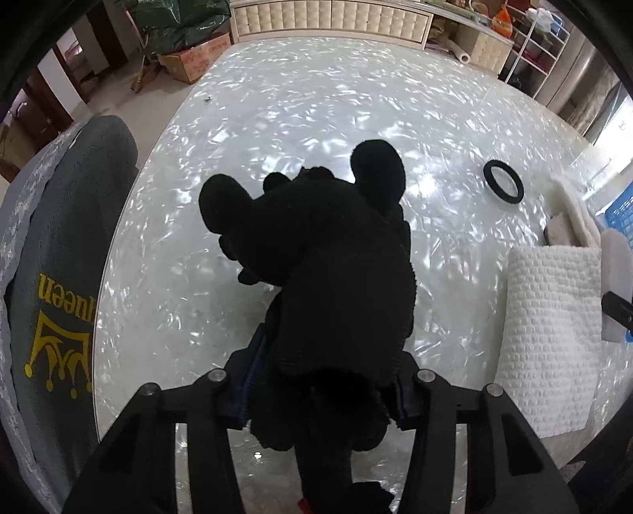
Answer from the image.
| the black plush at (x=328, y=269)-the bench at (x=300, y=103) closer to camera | black plush |
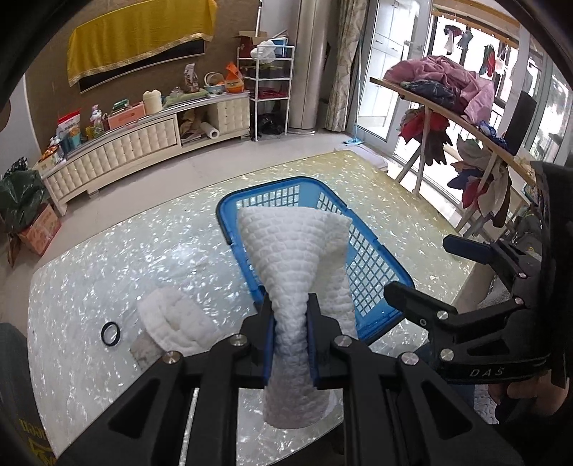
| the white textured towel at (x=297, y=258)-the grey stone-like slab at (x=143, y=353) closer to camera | white textured towel |
